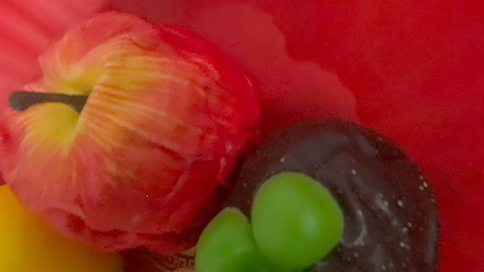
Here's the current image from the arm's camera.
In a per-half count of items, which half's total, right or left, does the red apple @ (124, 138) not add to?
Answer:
Right
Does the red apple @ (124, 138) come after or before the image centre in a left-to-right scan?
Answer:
Before
